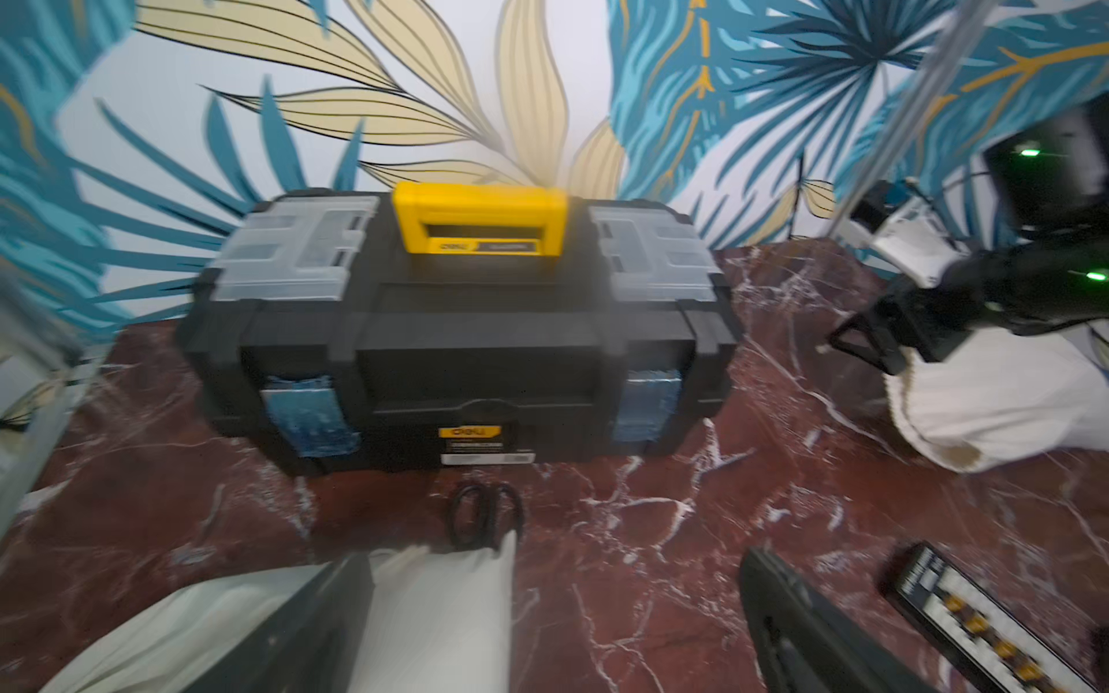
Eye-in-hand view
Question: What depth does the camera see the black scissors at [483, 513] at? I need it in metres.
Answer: 0.356 metres.

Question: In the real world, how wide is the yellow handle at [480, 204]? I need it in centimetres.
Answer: 5.1 centimetres.

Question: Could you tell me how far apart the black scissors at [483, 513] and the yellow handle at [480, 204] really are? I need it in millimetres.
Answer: 252 millimetres.

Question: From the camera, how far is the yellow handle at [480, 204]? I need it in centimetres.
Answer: 27.4 centimetres.

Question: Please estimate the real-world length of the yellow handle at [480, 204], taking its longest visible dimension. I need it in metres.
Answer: 0.121 metres.

